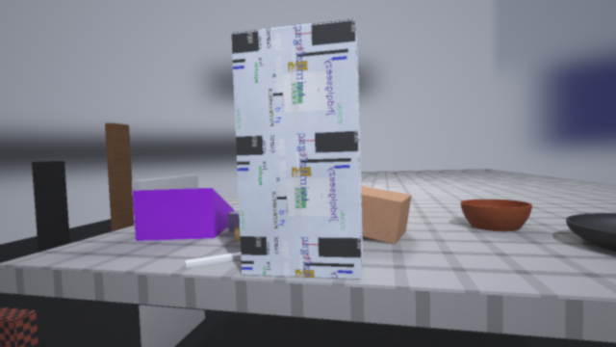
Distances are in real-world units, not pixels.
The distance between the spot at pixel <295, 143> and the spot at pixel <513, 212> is 0.28 m.
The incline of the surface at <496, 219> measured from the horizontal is 68°.
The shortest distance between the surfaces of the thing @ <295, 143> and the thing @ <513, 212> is 0.18 m.
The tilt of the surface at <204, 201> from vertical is 0°.
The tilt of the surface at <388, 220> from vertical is 0°.
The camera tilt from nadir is 87°.
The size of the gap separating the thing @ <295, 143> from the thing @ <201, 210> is 0.11 m.
